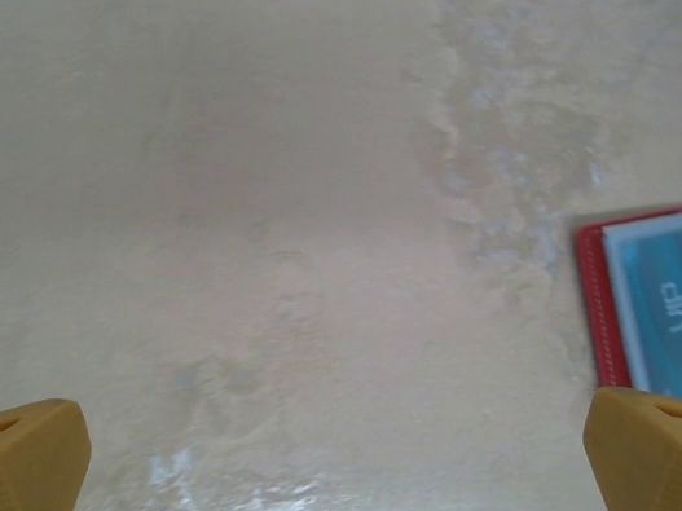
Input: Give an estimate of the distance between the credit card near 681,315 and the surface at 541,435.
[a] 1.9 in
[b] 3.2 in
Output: [b] 3.2 in
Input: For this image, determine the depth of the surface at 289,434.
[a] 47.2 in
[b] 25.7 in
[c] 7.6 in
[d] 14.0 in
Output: [c] 7.6 in
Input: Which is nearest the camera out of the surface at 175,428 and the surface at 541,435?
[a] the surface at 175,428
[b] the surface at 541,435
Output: [a] the surface at 175,428
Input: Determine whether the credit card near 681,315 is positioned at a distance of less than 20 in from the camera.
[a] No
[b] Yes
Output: [b] Yes
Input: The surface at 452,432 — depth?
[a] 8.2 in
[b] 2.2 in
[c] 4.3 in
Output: [a] 8.2 in
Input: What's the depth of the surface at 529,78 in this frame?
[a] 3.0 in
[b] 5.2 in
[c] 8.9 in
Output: [c] 8.9 in
